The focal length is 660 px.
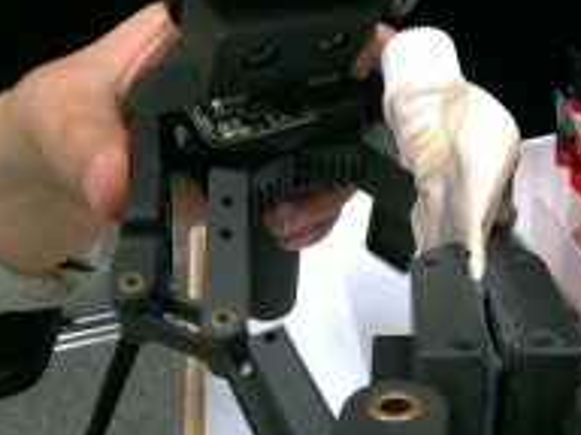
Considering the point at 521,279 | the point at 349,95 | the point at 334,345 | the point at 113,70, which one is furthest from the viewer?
the point at 334,345

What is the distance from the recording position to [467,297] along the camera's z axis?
0.270 feet

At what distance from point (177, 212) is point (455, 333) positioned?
142 millimetres

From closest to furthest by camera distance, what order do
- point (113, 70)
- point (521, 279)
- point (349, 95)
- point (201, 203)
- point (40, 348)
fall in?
point (521, 279) → point (349, 95) → point (201, 203) → point (113, 70) → point (40, 348)

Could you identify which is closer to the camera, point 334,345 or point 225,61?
point 225,61

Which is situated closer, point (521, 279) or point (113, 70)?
point (521, 279)

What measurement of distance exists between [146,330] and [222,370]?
20mm

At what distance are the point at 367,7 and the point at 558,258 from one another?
22.3 centimetres

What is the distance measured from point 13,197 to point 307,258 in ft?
0.623

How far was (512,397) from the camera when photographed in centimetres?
7.2

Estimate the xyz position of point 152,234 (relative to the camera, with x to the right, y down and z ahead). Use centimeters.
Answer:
(-3.3, 0.4, 17.1)

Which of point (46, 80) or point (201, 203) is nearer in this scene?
point (201, 203)

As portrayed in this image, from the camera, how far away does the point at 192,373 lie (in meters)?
0.376

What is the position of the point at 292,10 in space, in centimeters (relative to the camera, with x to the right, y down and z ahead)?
(0.1, -4.7, 15.6)

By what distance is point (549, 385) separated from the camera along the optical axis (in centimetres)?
7.0

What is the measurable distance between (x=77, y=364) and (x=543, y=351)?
1.428 metres

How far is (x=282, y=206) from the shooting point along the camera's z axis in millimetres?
208

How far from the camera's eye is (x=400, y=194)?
0.621 ft

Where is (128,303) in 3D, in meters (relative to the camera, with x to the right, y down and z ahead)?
(-0.036, 0.020, 0.160)

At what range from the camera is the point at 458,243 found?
0.315 feet

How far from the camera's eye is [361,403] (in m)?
0.067

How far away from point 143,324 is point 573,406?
11.7 cm

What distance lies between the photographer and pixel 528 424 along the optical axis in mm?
71
